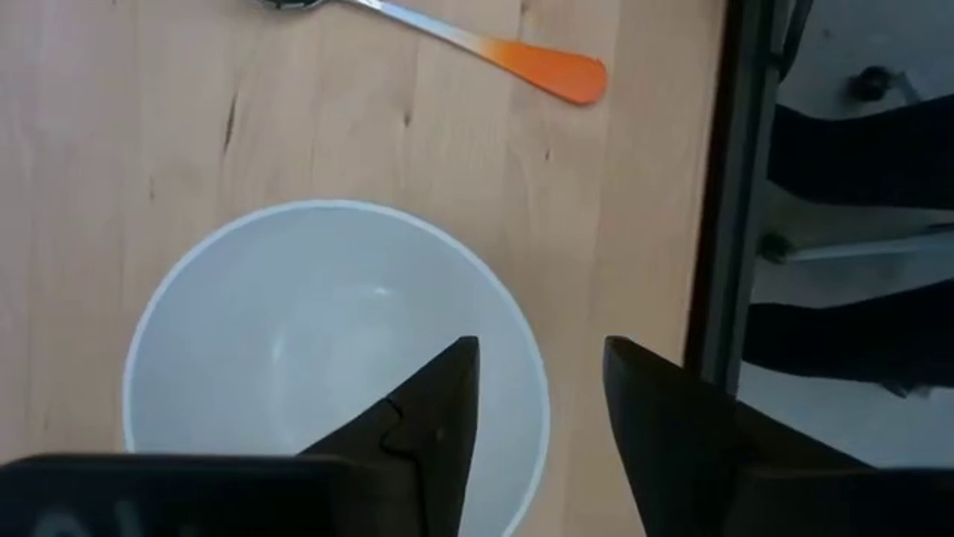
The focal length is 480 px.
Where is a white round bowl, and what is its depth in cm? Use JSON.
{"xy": [298, 343], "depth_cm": 23.2}
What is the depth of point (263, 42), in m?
0.232
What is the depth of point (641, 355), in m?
0.091
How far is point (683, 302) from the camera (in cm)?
23.5
